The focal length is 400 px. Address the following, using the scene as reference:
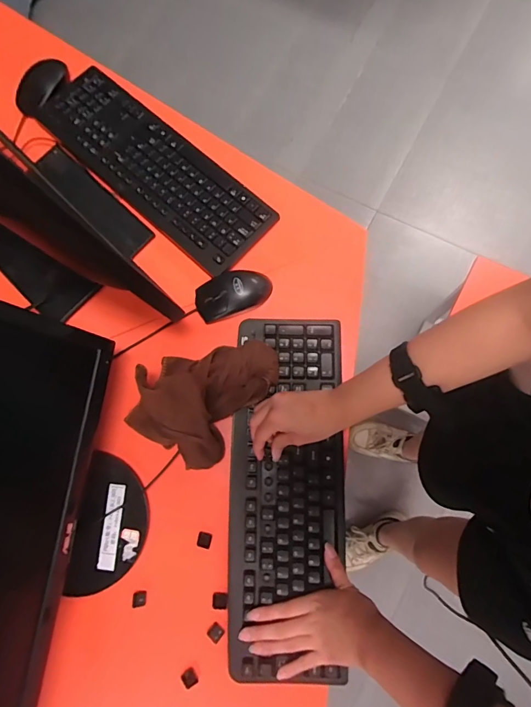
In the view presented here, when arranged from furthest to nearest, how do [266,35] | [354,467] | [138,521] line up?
1. [266,35]
2. [354,467]
3. [138,521]

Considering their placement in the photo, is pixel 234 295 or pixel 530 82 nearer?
pixel 234 295

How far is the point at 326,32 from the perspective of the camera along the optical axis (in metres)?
1.694

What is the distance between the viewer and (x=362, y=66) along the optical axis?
1632 mm

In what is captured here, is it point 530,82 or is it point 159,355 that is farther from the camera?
point 530,82

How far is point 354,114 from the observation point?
63.01 inches

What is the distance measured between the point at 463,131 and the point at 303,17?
2.866 feet

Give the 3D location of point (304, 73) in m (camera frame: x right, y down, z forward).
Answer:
(0.159, -1.136, 1.636)

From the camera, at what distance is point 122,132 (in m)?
0.656

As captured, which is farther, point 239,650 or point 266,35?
point 266,35

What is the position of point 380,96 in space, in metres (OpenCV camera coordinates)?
(0.458, -1.025, 1.606)

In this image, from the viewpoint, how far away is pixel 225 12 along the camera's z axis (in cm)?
180.4

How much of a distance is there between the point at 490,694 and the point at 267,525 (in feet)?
0.862

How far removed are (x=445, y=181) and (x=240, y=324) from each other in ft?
4.325

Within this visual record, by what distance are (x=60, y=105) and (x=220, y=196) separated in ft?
1.122

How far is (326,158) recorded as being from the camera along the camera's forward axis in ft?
5.067

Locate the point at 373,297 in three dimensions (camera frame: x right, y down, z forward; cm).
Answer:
(37.8, -19.4, 140.8)

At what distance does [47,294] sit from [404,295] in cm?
114.0

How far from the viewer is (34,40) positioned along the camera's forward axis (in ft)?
2.380

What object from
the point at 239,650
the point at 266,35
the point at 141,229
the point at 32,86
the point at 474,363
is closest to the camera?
the point at 474,363

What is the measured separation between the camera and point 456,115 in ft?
5.186

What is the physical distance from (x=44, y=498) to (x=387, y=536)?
838 mm

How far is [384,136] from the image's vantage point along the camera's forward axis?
1555 mm
